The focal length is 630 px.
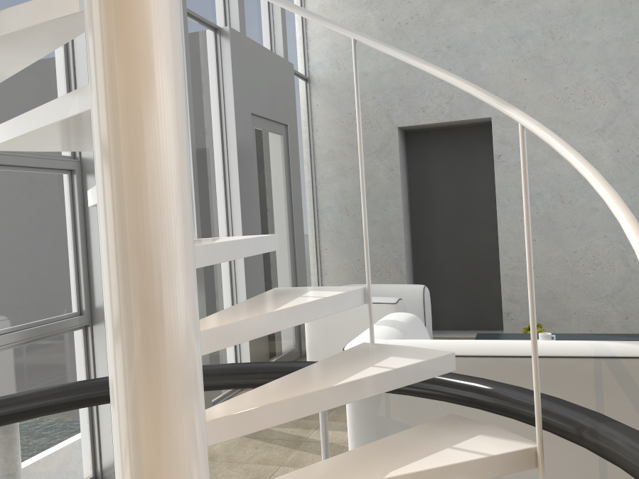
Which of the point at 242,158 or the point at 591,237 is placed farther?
the point at 591,237

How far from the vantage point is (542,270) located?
592cm

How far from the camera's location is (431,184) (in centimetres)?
655

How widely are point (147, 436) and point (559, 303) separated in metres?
5.28

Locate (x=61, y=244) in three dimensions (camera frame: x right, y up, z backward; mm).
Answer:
(-1241, -22, -3008)

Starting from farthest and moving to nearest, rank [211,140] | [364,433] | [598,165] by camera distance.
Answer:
[598,165]
[211,140]
[364,433]

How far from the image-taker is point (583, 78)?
18.8 feet

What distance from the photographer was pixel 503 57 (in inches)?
233

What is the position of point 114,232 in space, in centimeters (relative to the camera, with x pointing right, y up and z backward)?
(-42, 2, -128)

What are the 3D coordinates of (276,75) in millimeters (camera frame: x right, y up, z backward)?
(-372, 1428, -5460)

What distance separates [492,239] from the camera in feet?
21.0

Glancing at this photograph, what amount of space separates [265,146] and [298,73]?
1.37m

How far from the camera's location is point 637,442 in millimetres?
1463

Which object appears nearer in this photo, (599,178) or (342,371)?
(599,178)

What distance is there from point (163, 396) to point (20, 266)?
1790 mm

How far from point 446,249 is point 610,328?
1687 millimetres

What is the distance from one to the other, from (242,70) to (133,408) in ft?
12.7

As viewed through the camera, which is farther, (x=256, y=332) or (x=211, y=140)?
(x=211, y=140)

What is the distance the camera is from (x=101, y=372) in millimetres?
3138

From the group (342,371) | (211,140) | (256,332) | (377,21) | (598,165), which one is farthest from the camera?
(377,21)

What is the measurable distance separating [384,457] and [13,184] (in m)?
2.01

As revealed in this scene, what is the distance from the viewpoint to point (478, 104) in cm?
602

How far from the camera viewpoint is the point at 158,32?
50.6 inches
